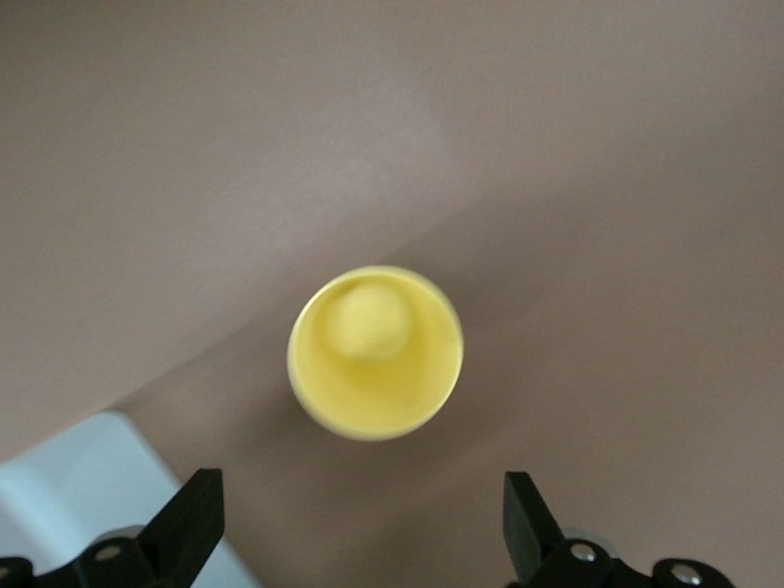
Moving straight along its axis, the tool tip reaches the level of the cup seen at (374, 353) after 12.8 centimeters.
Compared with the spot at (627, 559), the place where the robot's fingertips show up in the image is higher.
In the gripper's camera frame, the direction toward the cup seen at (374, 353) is up.
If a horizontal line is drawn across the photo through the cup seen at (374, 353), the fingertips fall below it.
